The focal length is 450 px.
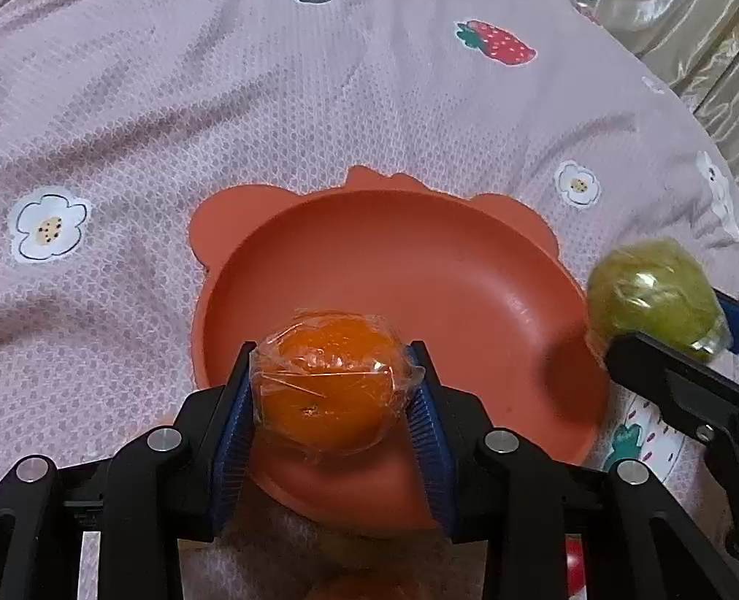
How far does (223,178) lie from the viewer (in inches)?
6.85

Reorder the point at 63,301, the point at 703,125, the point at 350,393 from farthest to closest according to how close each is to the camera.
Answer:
the point at 703,125 > the point at 63,301 > the point at 350,393

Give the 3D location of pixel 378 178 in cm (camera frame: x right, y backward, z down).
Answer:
(0.4, -18.7, -5.2)

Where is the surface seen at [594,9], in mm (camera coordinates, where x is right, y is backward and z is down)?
(689, -999, -820)

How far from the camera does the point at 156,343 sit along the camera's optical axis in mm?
140

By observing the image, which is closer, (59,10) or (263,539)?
(263,539)

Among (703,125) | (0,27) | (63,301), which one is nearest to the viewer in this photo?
(63,301)

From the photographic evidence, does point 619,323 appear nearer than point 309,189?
Yes

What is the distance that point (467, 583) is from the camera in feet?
0.470

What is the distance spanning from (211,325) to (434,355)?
0.281 ft

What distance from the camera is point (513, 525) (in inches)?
2.44

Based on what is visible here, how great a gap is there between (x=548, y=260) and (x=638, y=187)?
13.6 centimetres

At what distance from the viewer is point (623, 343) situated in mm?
114

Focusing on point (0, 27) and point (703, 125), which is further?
point (703, 125)

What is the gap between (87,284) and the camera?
0.134 metres

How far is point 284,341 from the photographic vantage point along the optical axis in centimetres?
10.5

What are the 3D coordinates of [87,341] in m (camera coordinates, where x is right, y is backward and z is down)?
(-0.096, -0.133, 0.017)

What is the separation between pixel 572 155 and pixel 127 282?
0.253 metres

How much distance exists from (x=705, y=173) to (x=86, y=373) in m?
0.472

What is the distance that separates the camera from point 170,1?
213 millimetres

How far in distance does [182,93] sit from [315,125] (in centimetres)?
6.5

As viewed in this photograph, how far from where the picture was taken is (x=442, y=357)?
0.573 feet

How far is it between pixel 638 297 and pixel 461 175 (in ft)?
0.418
